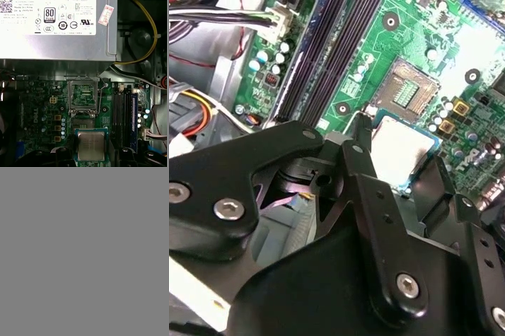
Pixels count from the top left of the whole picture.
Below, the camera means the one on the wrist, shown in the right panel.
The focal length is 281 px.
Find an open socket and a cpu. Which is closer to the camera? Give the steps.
Open socket: pixel (406, 88), depth ~ 22.0 cm
Cpu: pixel (399, 147), depth ~ 15.0 cm
Depths: 15.0 < 22.0
Closer: cpu
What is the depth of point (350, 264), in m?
0.071
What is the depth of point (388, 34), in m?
0.201
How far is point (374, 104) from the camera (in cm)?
22.5
